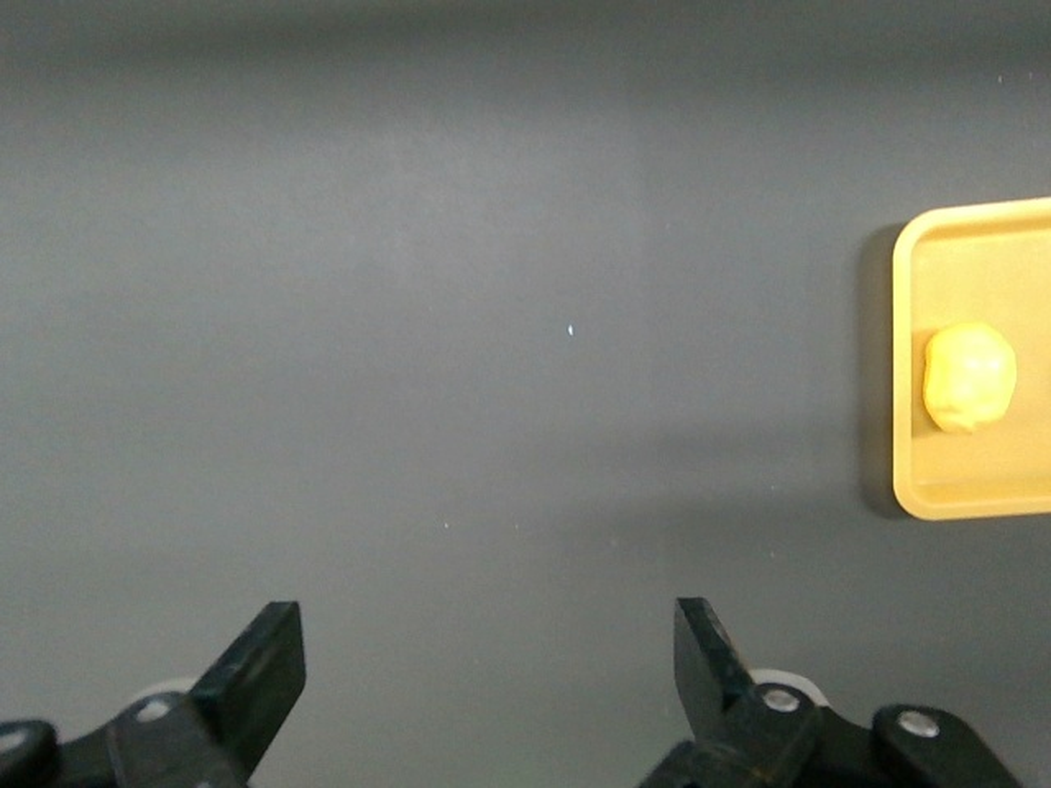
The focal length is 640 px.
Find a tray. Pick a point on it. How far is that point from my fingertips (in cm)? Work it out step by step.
Where the fingertips would meet: at (490, 641), depth: about 16.4 cm
Tray: at (976, 261), depth: about 53.8 cm
Ahead = object depth - fingertip depth = 53.8 - 16.4 = 37.4 cm
Right of the fingertips: about 39.1 cm
Down from the fingertips: about -18.1 cm
Distance = sqrt(ahead^2 + right^2 + down^2) = sqrt(37.4^2 + 39.1^2 + (-18.1)^2) = 57.1 cm
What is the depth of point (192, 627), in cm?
64.5
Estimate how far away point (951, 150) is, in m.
0.527
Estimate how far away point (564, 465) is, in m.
0.593
